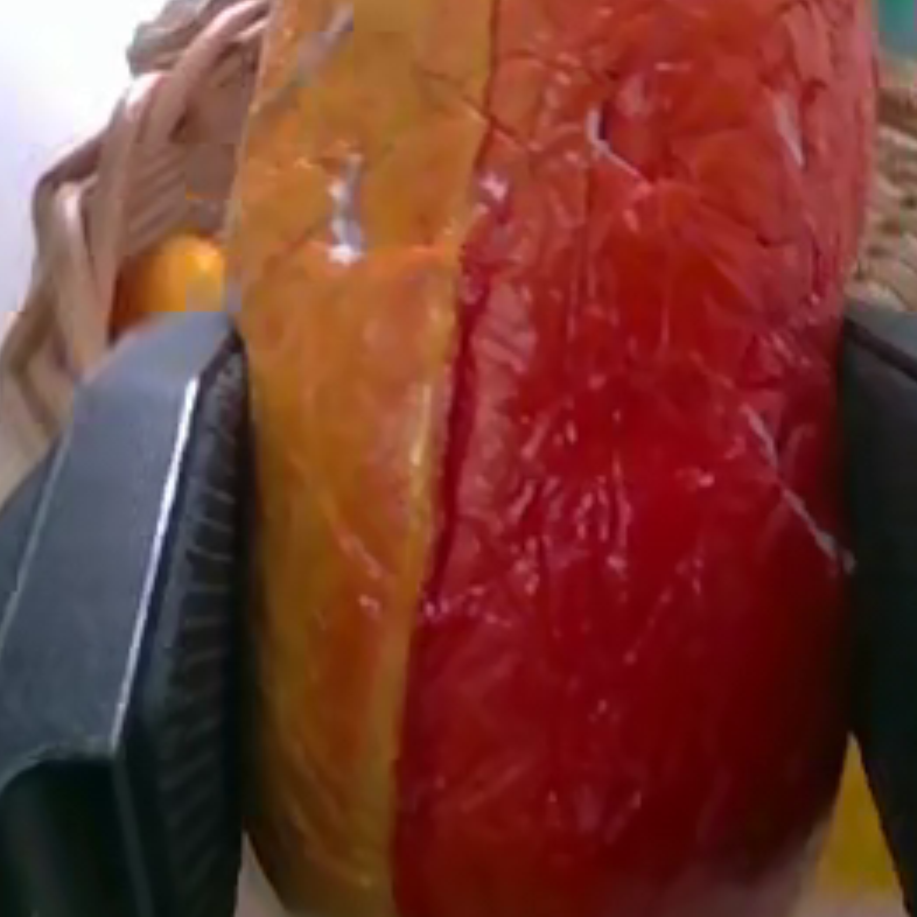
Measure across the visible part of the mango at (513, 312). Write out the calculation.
Physical size ~ 3.6 cm
Opposite edges: (236, 296), (837, 331)
Size in the image = sqrt((837 - 236)**2 + (331 - 296)**2) = 602 px
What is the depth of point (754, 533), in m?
0.07
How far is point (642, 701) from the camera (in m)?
0.07
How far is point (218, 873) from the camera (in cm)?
6.9
